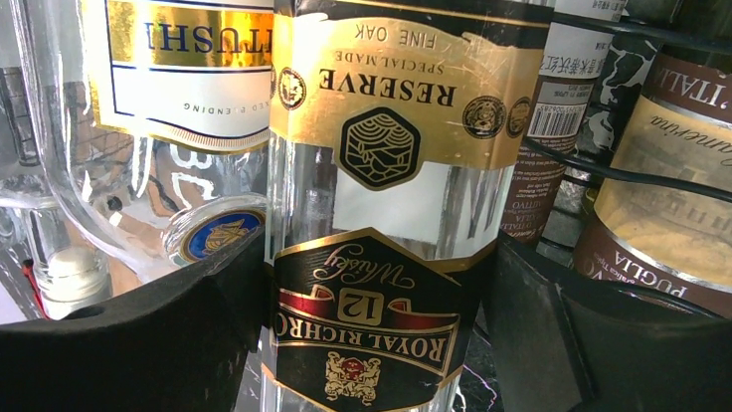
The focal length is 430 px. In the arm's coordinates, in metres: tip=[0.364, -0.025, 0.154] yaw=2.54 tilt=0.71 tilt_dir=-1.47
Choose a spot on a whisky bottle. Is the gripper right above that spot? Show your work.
Whisky bottle: at (413, 14)
Spot straight below the gripper: (375, 232)
Gap right in the image: about 0.027 m
Gap up in the image: about 0.071 m
Image right, in the arm's axes = (cos(yaw), sin(yaw)) = (cos(2.54), sin(2.54)) = (-0.824, 0.566)
Image up, in the arm's axes = (-sin(yaw), cos(yaw)) = (-0.566, -0.824)
Move = gap right * image right + gap up * image up = 0.027 * (-0.824, 0.566) + 0.071 * (-0.566, -0.824) = (-0.062, -0.043) m
Target = tip + move = (0.364, -0.025) + (-0.062, -0.043) = (0.302, -0.068) m
Distance to move = sqrt((-0.062)^2 + (-0.043)^2) = 0.075 m
Lined up (within 0.02 m)? 0.075 >= 0.02, so no
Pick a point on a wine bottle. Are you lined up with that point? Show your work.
Wine bottle: at (668, 240)
Spot straight below the gripper: (375, 232)
Gap right in the image: about 0.093 m
Gap up in the image: about -0.009 m
Image right, in the arm's axes = (cos(yaw), sin(yaw)) = (cos(2.54), sin(2.54)) = (-0.824, 0.566)
Image up, in the arm's axes = (-sin(yaw), cos(yaw)) = (-0.566, -0.824)
Move = gap right * image right + gap up * image up = 0.093 * (-0.824, 0.566) + (-0.009) * (-0.566, -0.824) = (-0.072, 0.060) m
Target = tip + move = (0.364, -0.025) + (-0.072, 0.060) = (0.292, 0.035) m
Distance to move = sqrt((-0.072)^2 + 0.060^2) = 0.094 m
Lined up (within 0.02 m)? 0.094 >= 0.02, so no
